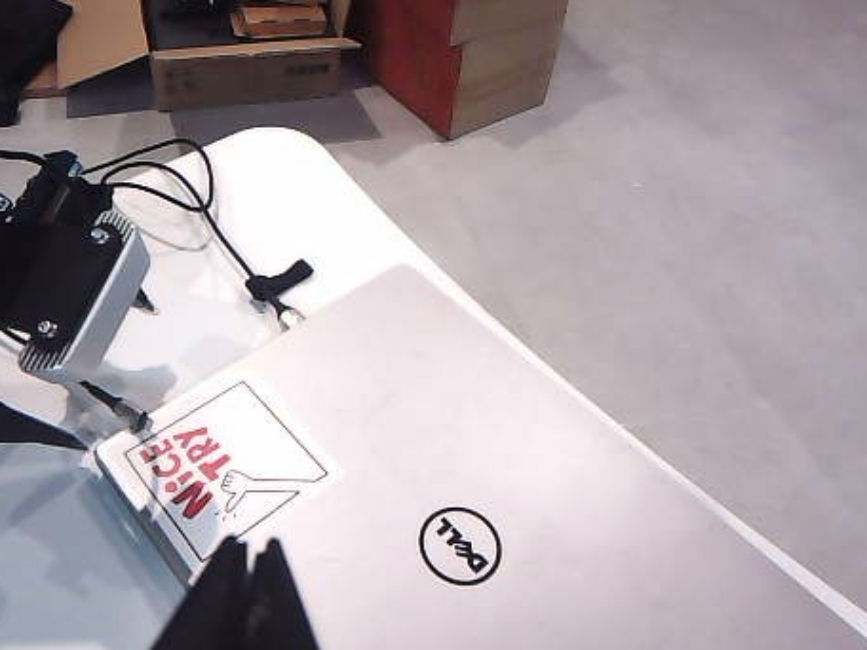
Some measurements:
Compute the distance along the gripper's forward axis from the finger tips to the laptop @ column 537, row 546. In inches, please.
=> approximately 8.9 in
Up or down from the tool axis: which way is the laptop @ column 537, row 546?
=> down
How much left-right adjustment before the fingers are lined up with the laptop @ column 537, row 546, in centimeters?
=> right 10.3 cm
